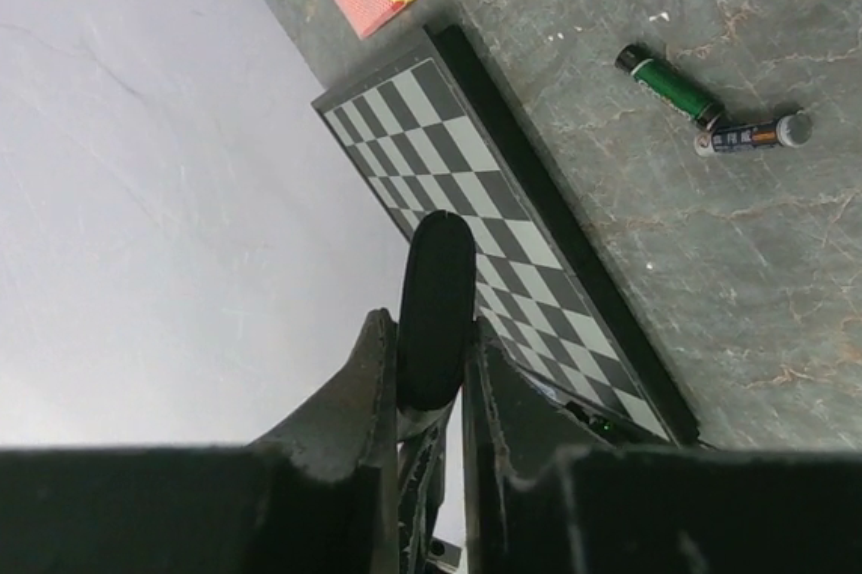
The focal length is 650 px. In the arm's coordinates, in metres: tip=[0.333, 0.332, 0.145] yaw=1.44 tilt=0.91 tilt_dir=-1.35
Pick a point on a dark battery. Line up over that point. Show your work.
Dark battery: at (787, 131)
Spot straight below the gripper: (805, 38)
Offset right in the image ≈ 0.014 m, after correcting for the viewing angle (in raw pixels, the point is left of the landing spot)
Offset up in the image ≈ -0.022 m
Image right, in the arm's axes = (cos(yaw), sin(yaw)) = (cos(1.44), sin(1.44)) = (0.130, 0.991)
Image up, in the arm's axes = (-sin(yaw), cos(yaw)) = (-0.991, 0.130)
Move = offset right × image right + offset up × image up = 0.014 × (0.130, 0.991) + (-0.022) × (-0.991, 0.130) = (0.024, 0.011) m
New position = tip + move = (0.333, 0.332) + (0.024, 0.011) = (0.357, 0.343) m
Length of the move = √(0.024² + 0.011²) = 0.026 m
Lined up before moving (within 0.02 m)? 0.026 ≥ 0.02, so no
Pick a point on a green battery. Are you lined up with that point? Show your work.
Green battery: at (641, 64)
Spot straight below the gripper: (805, 38)
Offset right in the image ≈ -0.042 m
Offset up in the image ≈ -0.044 m
Image right, in the arm's axes = (cos(yaw), sin(yaw)) = (cos(1.44), sin(1.44)) = (0.130, 0.991)
Image up, in the arm's axes = (-sin(yaw), cos(yaw)) = (-0.991, 0.130)
Move = offset right × image right + offset up × image up = -0.042 × (0.130, 0.991) + (-0.044) × (-0.991, 0.130) = (0.038, -0.047) m
New position = tip + move = (0.333, 0.332) + (0.038, -0.047) = (0.371, 0.285) m
Length of the move = √(0.038² + (-0.047)²) = 0.060 m
Lined up (within 0.02 m)? 0.060 ≥ 0.02, so no
